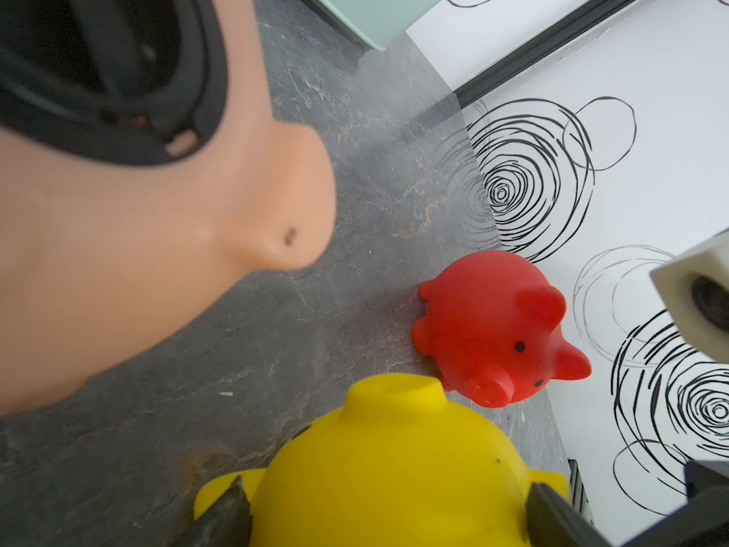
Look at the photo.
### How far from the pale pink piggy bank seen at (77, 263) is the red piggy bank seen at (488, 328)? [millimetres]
224

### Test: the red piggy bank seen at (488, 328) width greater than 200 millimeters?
No.

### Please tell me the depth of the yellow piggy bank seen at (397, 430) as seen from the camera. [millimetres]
95

